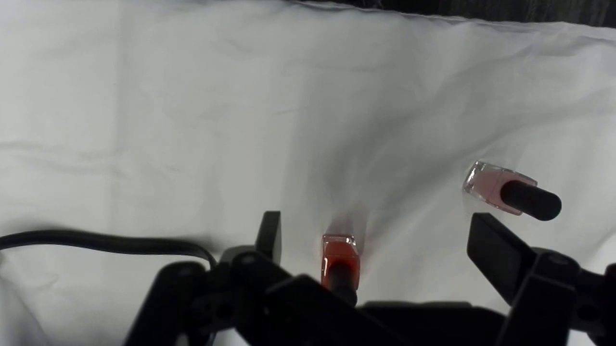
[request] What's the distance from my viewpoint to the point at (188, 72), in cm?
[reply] The point at (188, 72) appears at a camera distance of 27.6 centimetres.
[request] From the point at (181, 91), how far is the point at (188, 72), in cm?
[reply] The direct distance between the point at (181, 91) and the point at (188, 72) works out to 1.6 centimetres.
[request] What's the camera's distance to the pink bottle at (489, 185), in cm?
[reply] Relative to the camera, the pink bottle at (489, 185) sits at a depth of 24.9 centimetres.
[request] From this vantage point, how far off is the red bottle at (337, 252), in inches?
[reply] The red bottle at (337, 252) is at a depth of 10.3 inches.
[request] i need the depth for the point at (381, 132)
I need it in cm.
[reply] Measured from the camera, the point at (381, 132) is 27.7 centimetres away.
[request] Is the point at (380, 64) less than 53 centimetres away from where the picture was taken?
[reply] Yes.
